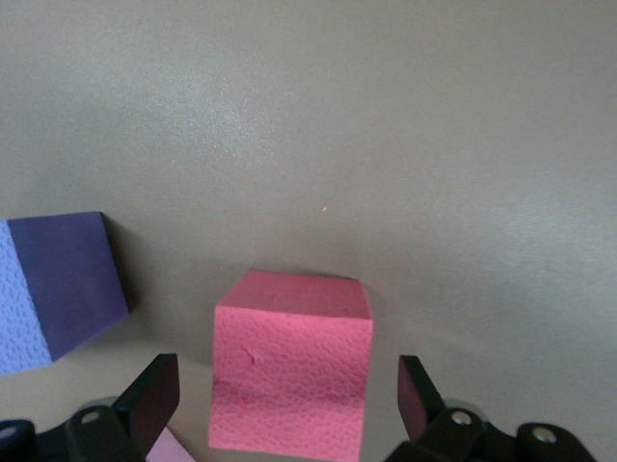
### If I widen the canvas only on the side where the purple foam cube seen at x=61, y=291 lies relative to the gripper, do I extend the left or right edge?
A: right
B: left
B

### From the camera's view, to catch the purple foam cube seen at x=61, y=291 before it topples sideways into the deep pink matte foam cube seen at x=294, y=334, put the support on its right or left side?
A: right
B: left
A

